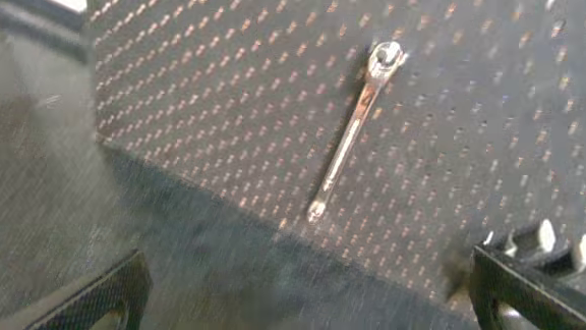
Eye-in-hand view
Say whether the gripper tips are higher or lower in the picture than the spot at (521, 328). higher
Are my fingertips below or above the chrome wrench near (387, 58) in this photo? below
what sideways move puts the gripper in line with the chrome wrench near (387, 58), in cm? 5 cm to the right
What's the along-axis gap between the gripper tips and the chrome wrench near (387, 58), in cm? 19 cm
